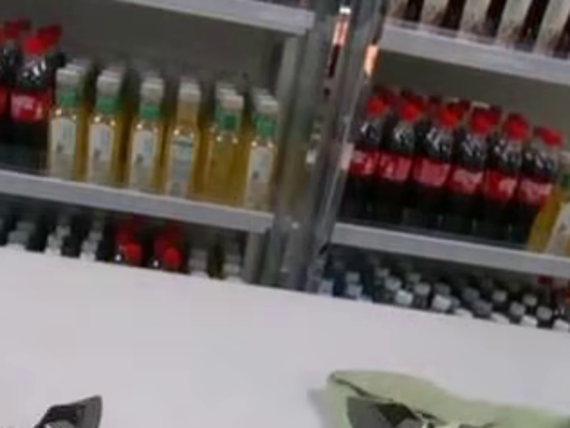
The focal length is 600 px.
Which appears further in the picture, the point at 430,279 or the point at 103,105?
the point at 430,279

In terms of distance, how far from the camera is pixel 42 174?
105.1 cm

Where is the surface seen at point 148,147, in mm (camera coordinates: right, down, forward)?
(-248, -121, 1067)

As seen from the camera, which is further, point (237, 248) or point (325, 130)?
point (237, 248)

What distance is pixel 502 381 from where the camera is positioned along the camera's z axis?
1.751 feet

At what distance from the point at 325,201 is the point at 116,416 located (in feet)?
2.298

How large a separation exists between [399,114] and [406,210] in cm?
18.2

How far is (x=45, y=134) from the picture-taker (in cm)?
103.6

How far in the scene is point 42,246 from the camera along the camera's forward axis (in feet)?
3.788

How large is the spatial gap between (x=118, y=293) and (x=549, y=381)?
1.273 ft

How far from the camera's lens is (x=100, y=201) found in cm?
105.7

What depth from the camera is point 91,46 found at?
4.305ft

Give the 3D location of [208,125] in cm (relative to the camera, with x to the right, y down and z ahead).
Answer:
(-14.6, -16.3, 111.7)

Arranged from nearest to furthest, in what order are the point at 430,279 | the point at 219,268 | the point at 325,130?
the point at 325,130, the point at 219,268, the point at 430,279

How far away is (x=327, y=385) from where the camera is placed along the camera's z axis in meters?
0.452

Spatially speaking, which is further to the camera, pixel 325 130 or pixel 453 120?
pixel 453 120

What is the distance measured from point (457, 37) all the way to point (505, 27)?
9.4 centimetres

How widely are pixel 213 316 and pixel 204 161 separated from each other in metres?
0.631

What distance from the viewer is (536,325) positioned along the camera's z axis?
4.420 feet

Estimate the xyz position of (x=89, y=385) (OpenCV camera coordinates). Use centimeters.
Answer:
(-13.0, 11.4, 37.5)

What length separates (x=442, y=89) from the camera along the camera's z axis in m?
1.496

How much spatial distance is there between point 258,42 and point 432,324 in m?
0.947

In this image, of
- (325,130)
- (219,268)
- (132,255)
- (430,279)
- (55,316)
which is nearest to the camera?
(55,316)
